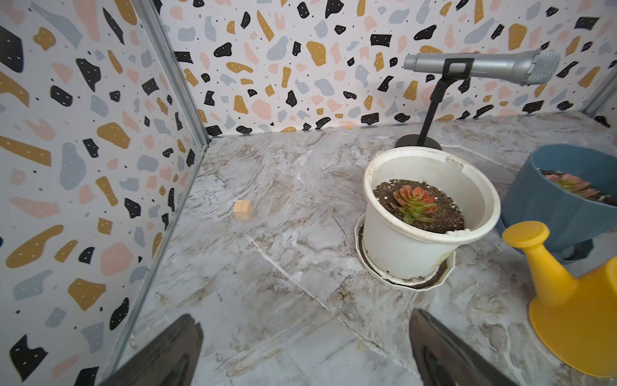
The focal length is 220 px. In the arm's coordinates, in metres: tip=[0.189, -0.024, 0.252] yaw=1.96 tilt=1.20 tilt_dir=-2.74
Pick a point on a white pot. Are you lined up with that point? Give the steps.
White pot: pixel (408, 251)
Going straight down, the gripper lands at: (312, 380)
Error right in the image ≈ 0.132 m
Error up in the image ≈ 0.119 m
Image right, in the arm's axes = (cos(yaw), sin(yaw)) = (cos(1.96), sin(1.96)) = (-0.379, 0.925)
Image up, in the arm's axes = (-sin(yaw), cos(yaw)) = (-0.925, -0.379)
Move = error right · image right + error up · image up = 0.132 · (-0.379, 0.925) + 0.119 · (-0.925, -0.379) = (-0.160, 0.077) m
New position = tip + move = (0.189, -0.024) + (-0.160, 0.077) = (0.029, 0.053) m
Distance to move = √((-0.160)² + 0.077²) = 0.178 m
Lined up (within 0.02 m)? 0.178 ≥ 0.02, so no
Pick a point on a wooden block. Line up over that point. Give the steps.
Wooden block: pixel (243, 209)
Going straight down, the gripper lands at: (312, 380)
Error right in the image ≈ -0.130 m
Error up in the image ≈ 0.250 m
Image right, in the arm's axes = (cos(yaw), sin(yaw)) = (cos(1.96), sin(1.96)) = (-0.379, 0.925)
Image up, in the arm's axes = (-sin(yaw), cos(yaw)) = (-0.925, -0.379)
Move = error right · image right + error up · image up = -0.130 · (-0.379, 0.925) + 0.250 · (-0.925, -0.379) = (-0.182, -0.215) m
New position = tip + move = (0.189, -0.024) + (-0.182, -0.215) = (0.007, -0.239) m
Distance to move = √((-0.182)² + (-0.215)²) = 0.282 m
Lined up before the move (within 0.02 m)? 0.282 ≥ 0.02, so no
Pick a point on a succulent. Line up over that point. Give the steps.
Succulent: pixel (414, 200)
Going straight down, the gripper lands at: (312, 380)
Error right in the image ≈ 0.155 m
Error up in the image ≈ 0.183 m
Image right, in the arm's axes = (cos(yaw), sin(yaw)) = (cos(1.96), sin(1.96)) = (-0.379, 0.925)
Image up, in the arm's axes = (-sin(yaw), cos(yaw)) = (-0.925, -0.379)
Move = error right · image right + error up · image up = 0.155 · (-0.379, 0.925) + 0.183 · (-0.925, -0.379) = (-0.228, 0.074) m
New position = tip + move = (0.189, -0.024) + (-0.228, 0.074) = (-0.039, 0.050) m
Distance to move = √((-0.228)² + 0.074²) = 0.240 m
Lined up before the move (within 0.02 m)? 0.240 ≥ 0.02, so no
